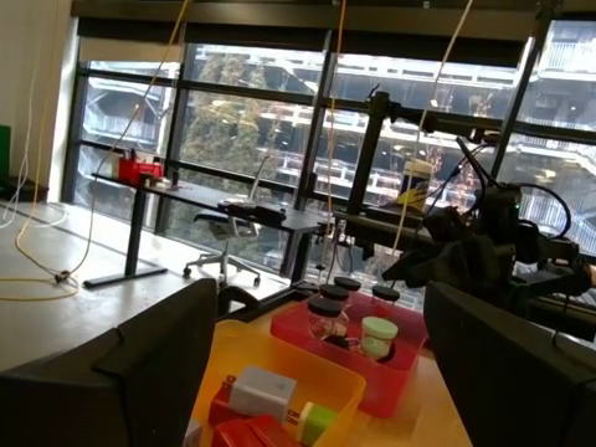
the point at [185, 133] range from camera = 4.15 m
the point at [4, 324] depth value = 2.00 m
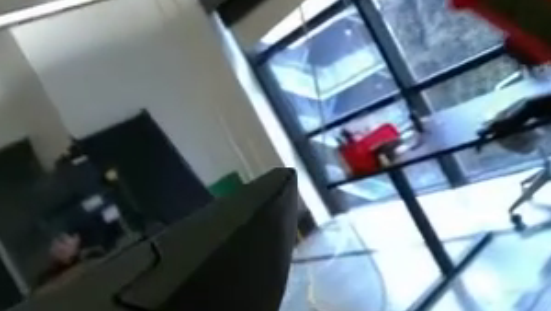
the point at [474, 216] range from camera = 3.60 m
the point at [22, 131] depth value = 5.32 m
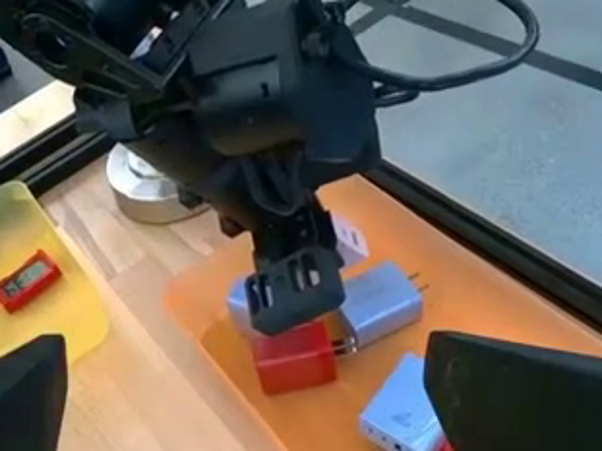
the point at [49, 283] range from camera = 0.56 m
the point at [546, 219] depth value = 1.65 m
